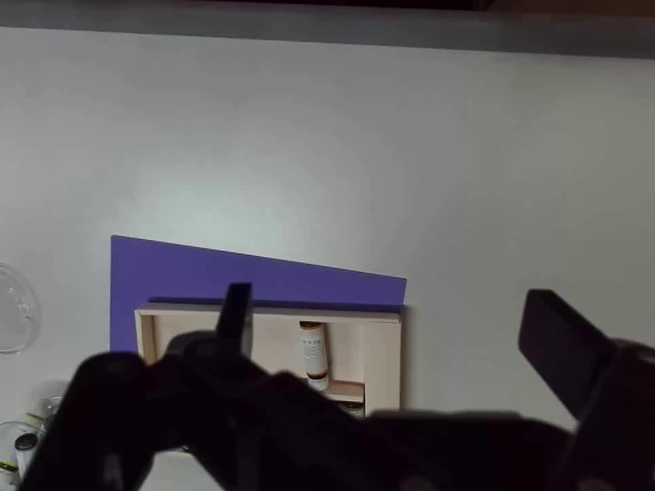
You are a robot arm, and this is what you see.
| depth to pixel [207, 154] | 51.4 centimeters |
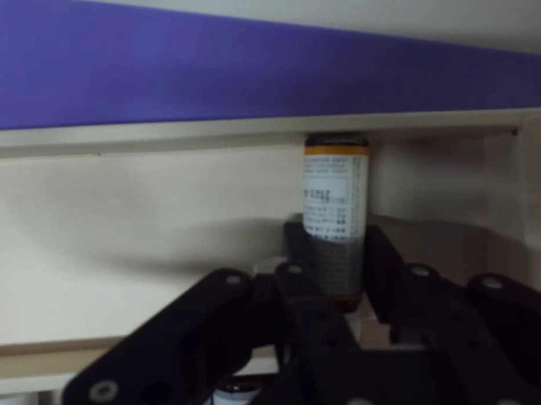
| depth to pixel [310, 230] | 15.7 centimeters |
